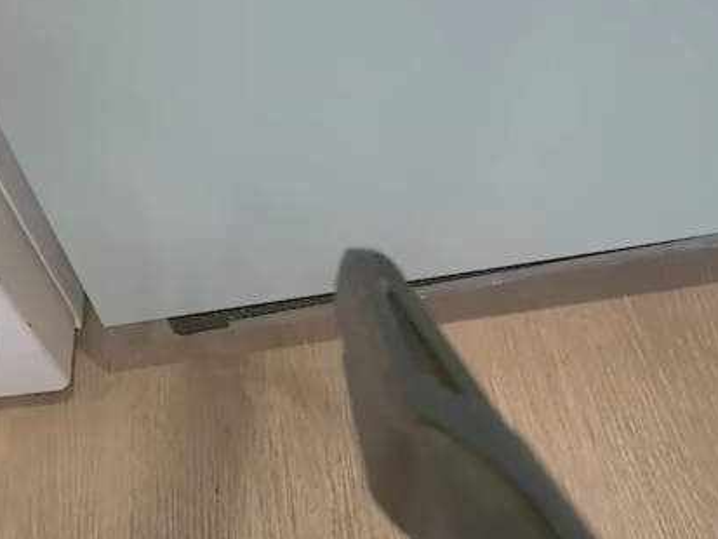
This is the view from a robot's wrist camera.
Input: Work out whether the surface at column 478, row 37 or the surface at column 699, row 317 is the more distant one. Reply in plain English.
Output: Of the surface at column 478, row 37 and the surface at column 699, row 317, the one with the larger depth is the surface at column 699, row 317.
Input: What's the distance from my viewpoint to the surface at column 362, row 129? Roughly is fine. Reply in plain English.
Output: The distance from the camera to the surface at column 362, row 129 comes out to 33cm.
Input: From where the camera is, is the surface at column 150, row 117 the more distant one compared to the surface at column 654, row 423? (Y/N)
Output: N
Input: Let me know the depth of the surface at column 571, row 277. Roughly is fine. Reply in plain English.
Output: The depth of the surface at column 571, row 277 is 53cm.
Input: Let me check the distance from the surface at column 654, row 423 to the surface at column 571, row 277. Roughly is fine. Reply in plain English.
Output: Straight-line distance, the surface at column 654, row 423 to the surface at column 571, row 277: 9cm.
Input: Estimate the camera's range to the surface at column 282, row 393. Roughly is fine. Reply in plain English.
Output: Seen from the camera, the surface at column 282, row 393 lies at a depth of 49cm.
Input: The surface at column 362, row 129 and the surface at column 478, row 37: distance? Roughly is fine. Reply in plain English.
Output: A string stretched from the surface at column 362, row 129 to the surface at column 478, row 37 would measure 6cm.
